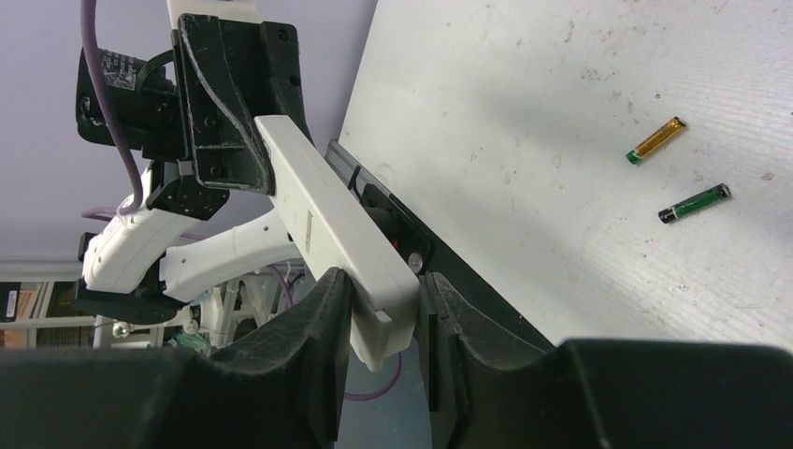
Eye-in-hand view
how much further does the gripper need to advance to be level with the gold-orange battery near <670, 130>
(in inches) 6.2 in
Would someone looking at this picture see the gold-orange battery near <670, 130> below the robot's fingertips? no
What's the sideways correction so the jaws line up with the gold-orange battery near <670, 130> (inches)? right 8.1 in
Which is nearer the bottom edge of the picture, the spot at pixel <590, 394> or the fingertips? the spot at pixel <590, 394>
